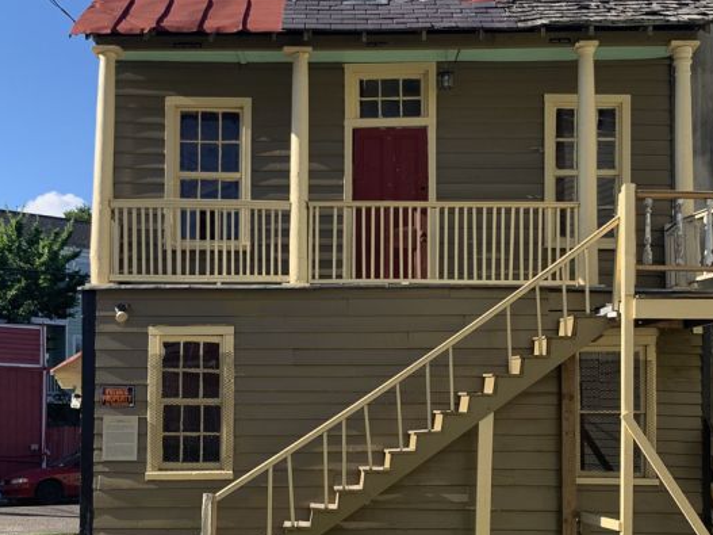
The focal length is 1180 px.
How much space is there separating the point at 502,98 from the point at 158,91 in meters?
3.92

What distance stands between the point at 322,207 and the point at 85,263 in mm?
33890

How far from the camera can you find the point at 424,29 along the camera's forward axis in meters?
12.3

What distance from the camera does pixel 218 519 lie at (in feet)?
40.8

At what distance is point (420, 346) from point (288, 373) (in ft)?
4.73

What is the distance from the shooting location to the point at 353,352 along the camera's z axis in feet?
41.6

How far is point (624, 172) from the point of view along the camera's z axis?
13.3 meters

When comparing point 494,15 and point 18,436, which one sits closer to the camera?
point 494,15

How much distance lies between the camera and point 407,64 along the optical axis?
44.2ft

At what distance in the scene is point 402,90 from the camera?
13663 mm

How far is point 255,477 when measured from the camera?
12312 millimetres

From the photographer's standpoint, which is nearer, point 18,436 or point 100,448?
point 100,448

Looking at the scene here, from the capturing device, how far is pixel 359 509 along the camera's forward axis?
1237 centimetres

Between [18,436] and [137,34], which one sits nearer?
[137,34]

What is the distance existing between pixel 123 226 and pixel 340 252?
7.92 ft

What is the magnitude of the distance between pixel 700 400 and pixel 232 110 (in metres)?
6.16

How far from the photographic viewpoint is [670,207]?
13152 millimetres

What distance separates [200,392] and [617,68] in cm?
593

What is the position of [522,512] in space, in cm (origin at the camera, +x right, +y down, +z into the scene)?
(176, 259, 1242)

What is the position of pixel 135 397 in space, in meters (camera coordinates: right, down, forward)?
(-2.37, 1.39, 12.70)

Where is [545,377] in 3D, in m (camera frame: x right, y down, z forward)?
(2.03, 1.18, 12.61)
